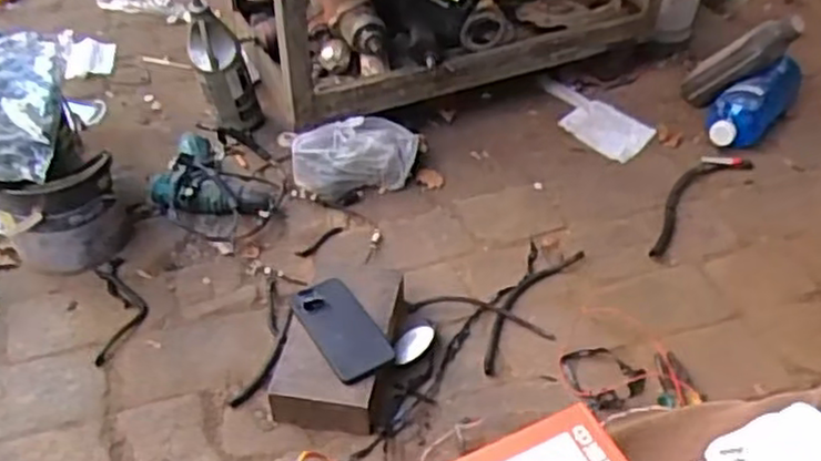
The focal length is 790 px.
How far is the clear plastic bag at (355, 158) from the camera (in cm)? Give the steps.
Edges: (292, 166), (419, 144)
Actual span across the line of sight ≈ 19.7 cm
Span in the image = sqrt((419 - 292)^2 + (166 - 144)^2) = 129 px
Depth = focal length * actual span / span in the image = 790 * 19.7 / 129 = 120.6 cm
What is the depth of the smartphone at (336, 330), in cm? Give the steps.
Edges: (311, 286), (371, 373)
Actual span across the line of sight ≈ 12.7 cm
Span in the image = sqrt((371 - 311)^2 + (373 - 286)^2) = 106 px
Depth = focal length * actual span / span in the image = 790 * 12.7 / 106 = 94.7 cm
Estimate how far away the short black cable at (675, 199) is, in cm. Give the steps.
Edges: (648, 256), (747, 159)
Actual span across the line of sight ≈ 21.3 cm
Span in the image = sqrt((747 - 648)^2 + (256 - 159)^2) = 139 px
Depth = focal length * actual span / span in the image = 790 * 21.3 / 139 = 121.1 cm
